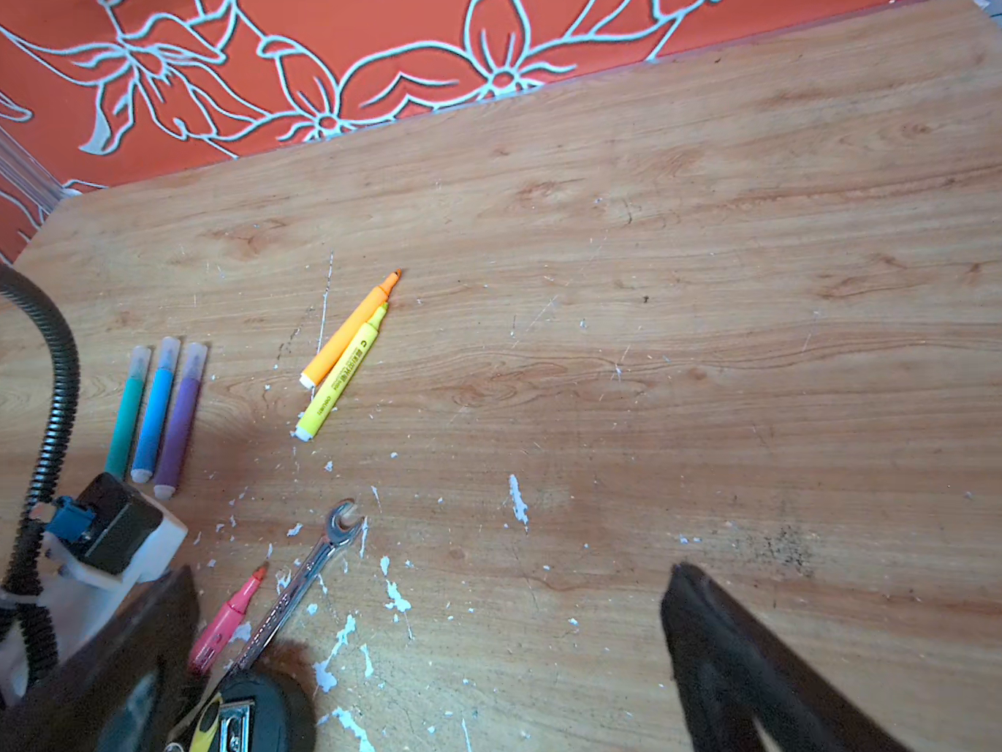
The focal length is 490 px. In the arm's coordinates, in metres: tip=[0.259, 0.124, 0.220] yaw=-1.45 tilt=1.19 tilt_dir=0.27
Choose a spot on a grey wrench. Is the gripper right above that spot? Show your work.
Grey wrench: pixel (338, 536)
Where the gripper would land: (567, 684)
Gap right in the picture ≈ -0.133 m
Gap up in the picture ≈ 0.079 m
Picture right, in the arm's axes = (cos(yaw), sin(yaw)) = (cos(-1.45), sin(-1.45)) = (0.121, -0.993)
Picture up, in the arm's axes = (-sin(yaw), cos(yaw)) = (0.993, 0.121)
Move = gap right × picture right + gap up × picture up = -0.133 × (0.121, -0.993) + 0.079 × (0.993, 0.121) = (0.062, 0.142) m
Target = tip + move = (0.259, 0.124) + (0.062, 0.142) = (0.321, 0.266) m
Length of the move = √(0.062² + 0.142²) = 0.155 m
Lined up (within 0.02 m)? 0.155 ≥ 0.02, so no
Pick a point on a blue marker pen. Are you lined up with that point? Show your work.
Blue marker pen: pixel (147, 448)
Where the gripper would land: (567, 684)
Gap right in the picture ≈ -0.312 m
Gap up in the picture ≈ 0.160 m
Picture right, in the arm's axes = (cos(yaw), sin(yaw)) = (cos(-1.45), sin(-1.45)) = (0.121, -0.993)
Picture up, in the arm's axes = (-sin(yaw), cos(yaw)) = (0.993, 0.121)
Move = gap right × picture right + gap up × picture up = -0.312 × (0.121, -0.993) + 0.160 × (0.993, 0.121) = (0.121, 0.329) m
Target = tip + move = (0.259, 0.124) + (0.121, 0.329) = (0.380, 0.453) m
Length of the move = √(0.121² + 0.329²) = 0.351 m
Lined up (within 0.02 m)? 0.351 ≥ 0.02, so no
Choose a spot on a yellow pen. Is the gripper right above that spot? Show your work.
Yellow pen: pixel (367, 335)
Where the gripper would land: (567, 684)
Gap right in the picture ≈ -0.119 m
Gap up in the picture ≈ 0.222 m
Picture right, in the arm's axes = (cos(yaw), sin(yaw)) = (cos(-1.45), sin(-1.45)) = (0.121, -0.993)
Picture up, in the arm's axes = (-sin(yaw), cos(yaw)) = (0.993, 0.121)
Move = gap right × picture right + gap up × picture up = -0.119 × (0.121, -0.993) + 0.222 × (0.993, 0.121) = (0.206, 0.145) m
Target = tip + move = (0.259, 0.124) + (0.206, 0.145) = (0.465, 0.269) m
Length of the move = √(0.206² + 0.145²) = 0.252 m
Lined up (within 0.02 m)? 0.252 ≥ 0.02, so no
